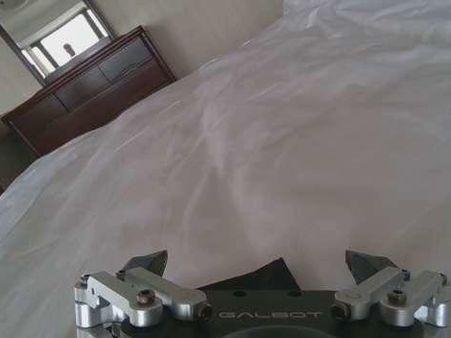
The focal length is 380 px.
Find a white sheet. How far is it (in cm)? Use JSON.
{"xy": [379, 125], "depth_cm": 31.0}
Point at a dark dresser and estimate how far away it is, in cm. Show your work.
Position in the image: (127, 70)
Edges: (21, 138), (157, 52)
Span in the image = √((157 - 21)² + (138 - 52)²) = 161 px
Real span ≈ 112.6 cm
Depth = focal length × real span / span in the image = 380 × 112.6 / 161 = 265.8 cm
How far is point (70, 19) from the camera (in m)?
2.814
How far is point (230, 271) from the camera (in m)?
0.263
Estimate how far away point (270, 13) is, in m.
3.082
